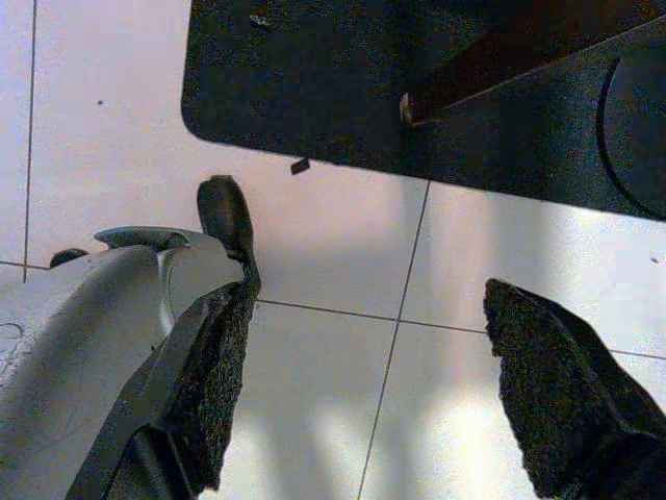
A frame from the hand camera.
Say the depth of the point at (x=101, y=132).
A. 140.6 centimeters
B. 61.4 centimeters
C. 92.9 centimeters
B

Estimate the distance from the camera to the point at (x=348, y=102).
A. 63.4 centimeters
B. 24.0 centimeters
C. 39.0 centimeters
A

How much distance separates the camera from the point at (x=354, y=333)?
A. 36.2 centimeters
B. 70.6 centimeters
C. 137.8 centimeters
B

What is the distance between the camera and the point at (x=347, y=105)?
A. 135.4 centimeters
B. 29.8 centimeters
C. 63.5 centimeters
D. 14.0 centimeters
C

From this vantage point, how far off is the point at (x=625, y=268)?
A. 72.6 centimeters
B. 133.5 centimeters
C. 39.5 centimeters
A

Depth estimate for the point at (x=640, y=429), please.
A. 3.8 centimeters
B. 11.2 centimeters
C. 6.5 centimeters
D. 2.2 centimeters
C

